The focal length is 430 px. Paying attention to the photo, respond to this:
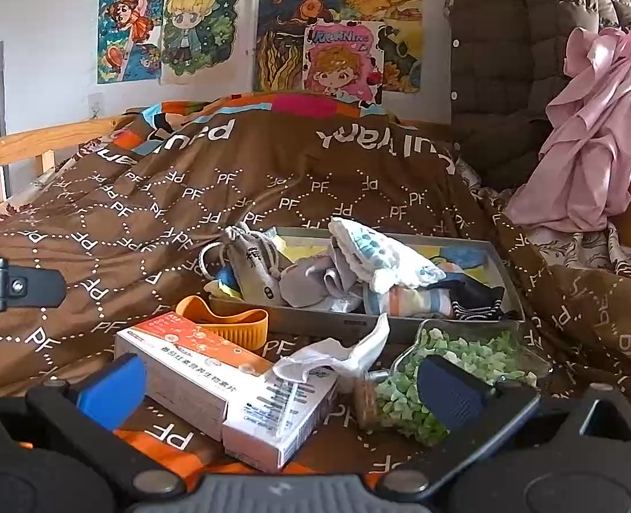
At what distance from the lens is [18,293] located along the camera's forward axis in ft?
0.480

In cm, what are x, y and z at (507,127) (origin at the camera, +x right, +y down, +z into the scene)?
(42.5, -27.8, 83.8)

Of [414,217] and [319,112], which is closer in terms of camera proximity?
[414,217]

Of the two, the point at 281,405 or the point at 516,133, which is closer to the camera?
the point at 281,405

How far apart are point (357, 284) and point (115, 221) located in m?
0.377

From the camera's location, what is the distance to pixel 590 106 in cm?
55.9

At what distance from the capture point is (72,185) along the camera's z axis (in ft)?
2.307

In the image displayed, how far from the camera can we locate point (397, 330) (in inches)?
16.97

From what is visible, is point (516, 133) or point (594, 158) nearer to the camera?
point (594, 158)

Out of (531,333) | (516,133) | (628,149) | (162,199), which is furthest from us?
(516,133)

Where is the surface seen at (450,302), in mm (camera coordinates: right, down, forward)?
(148, 50, 450)

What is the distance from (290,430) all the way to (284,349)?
5.64 inches

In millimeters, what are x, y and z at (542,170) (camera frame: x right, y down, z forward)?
(380, -141, 628)

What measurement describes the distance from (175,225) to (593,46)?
0.801 meters

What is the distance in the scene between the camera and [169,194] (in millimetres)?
725

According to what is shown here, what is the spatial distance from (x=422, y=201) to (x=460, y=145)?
333 millimetres

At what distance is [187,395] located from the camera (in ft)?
1.050

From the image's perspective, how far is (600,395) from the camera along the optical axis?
0.245 ft

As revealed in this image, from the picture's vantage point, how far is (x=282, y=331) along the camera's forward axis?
46.6 centimetres

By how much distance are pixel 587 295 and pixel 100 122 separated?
3.783 feet

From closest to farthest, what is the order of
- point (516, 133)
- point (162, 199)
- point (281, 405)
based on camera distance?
point (281, 405) → point (162, 199) → point (516, 133)

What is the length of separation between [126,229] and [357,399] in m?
0.445

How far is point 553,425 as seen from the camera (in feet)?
0.245
